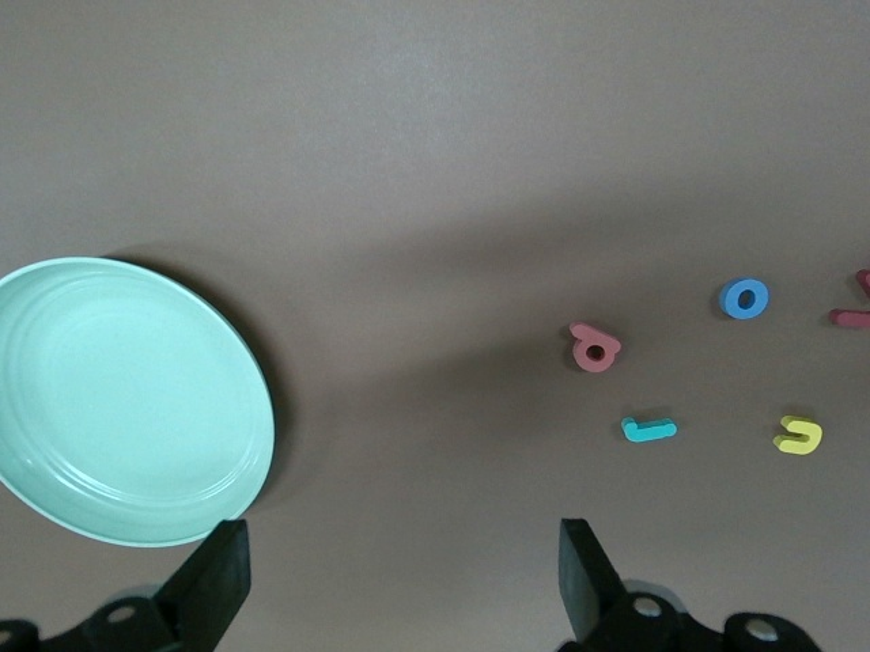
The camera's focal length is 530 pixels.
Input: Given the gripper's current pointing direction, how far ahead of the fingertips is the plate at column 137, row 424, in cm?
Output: 18.1 centimeters forward.
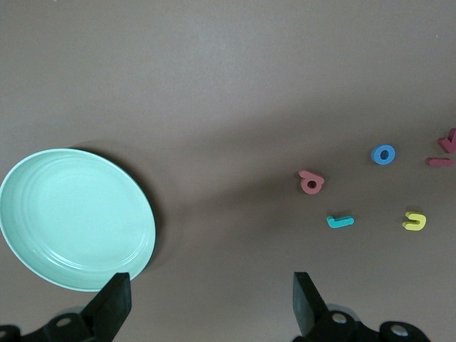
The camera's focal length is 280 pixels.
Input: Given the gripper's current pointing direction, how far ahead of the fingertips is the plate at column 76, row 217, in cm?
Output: 19.7 centimeters forward.
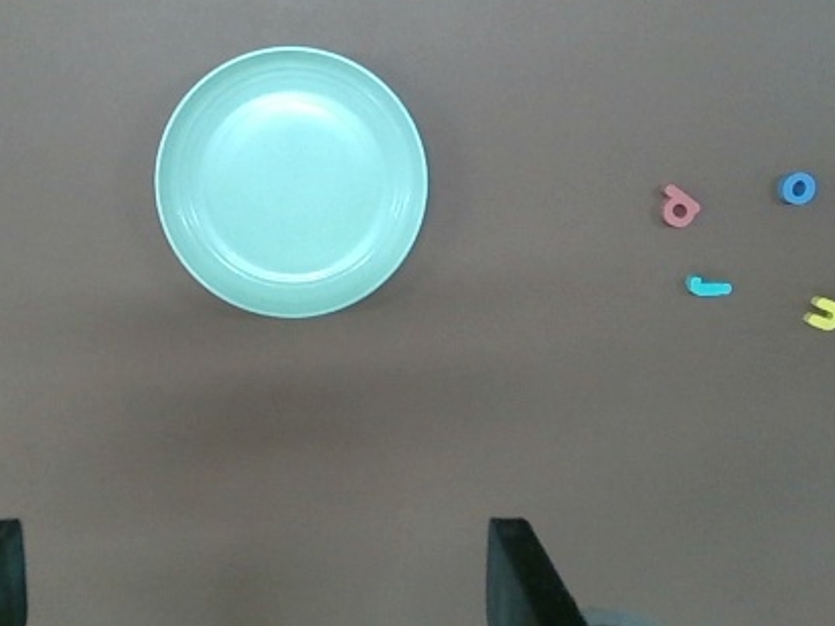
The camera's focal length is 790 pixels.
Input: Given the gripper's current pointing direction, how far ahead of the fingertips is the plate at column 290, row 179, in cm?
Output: 43.3 centimeters forward.
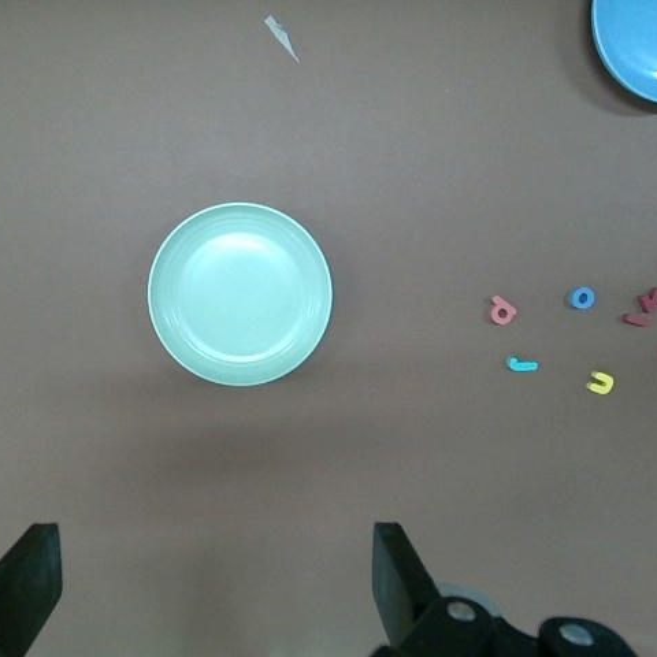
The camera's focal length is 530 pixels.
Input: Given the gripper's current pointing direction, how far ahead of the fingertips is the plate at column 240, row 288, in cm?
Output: 43.2 centimeters forward.
